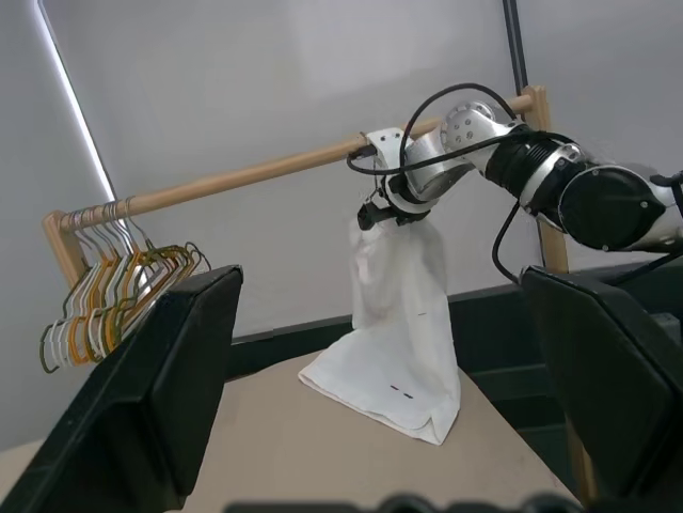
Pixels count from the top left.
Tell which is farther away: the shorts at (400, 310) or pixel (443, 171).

The shorts at (400, 310).

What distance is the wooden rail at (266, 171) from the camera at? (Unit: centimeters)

66.4 cm.

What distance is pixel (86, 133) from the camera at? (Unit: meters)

1.206 m.

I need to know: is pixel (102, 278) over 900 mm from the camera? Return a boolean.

False

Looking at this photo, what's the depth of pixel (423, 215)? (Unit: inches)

20.0 in.

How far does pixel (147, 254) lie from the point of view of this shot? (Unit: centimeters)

68.4 cm.

